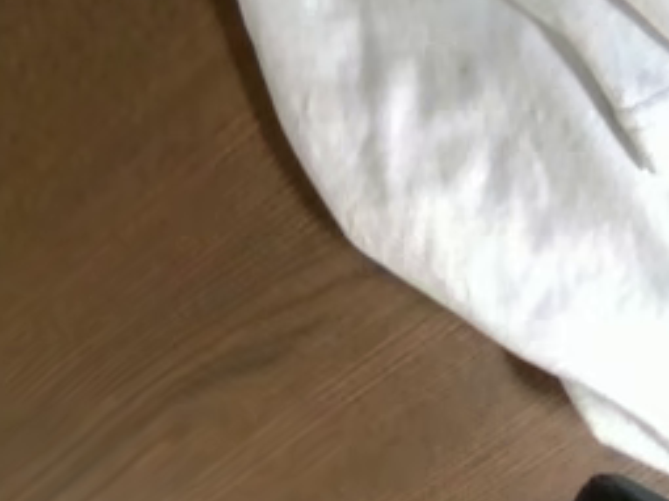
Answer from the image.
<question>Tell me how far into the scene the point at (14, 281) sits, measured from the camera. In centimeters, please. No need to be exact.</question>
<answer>29 centimeters</answer>
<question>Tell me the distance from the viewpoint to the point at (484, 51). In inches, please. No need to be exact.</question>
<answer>10 inches</answer>
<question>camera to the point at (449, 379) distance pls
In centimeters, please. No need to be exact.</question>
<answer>31 centimeters</answer>
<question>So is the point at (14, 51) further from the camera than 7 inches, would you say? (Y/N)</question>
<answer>Y</answer>
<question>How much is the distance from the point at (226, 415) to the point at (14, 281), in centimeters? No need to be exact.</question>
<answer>9 centimeters</answer>
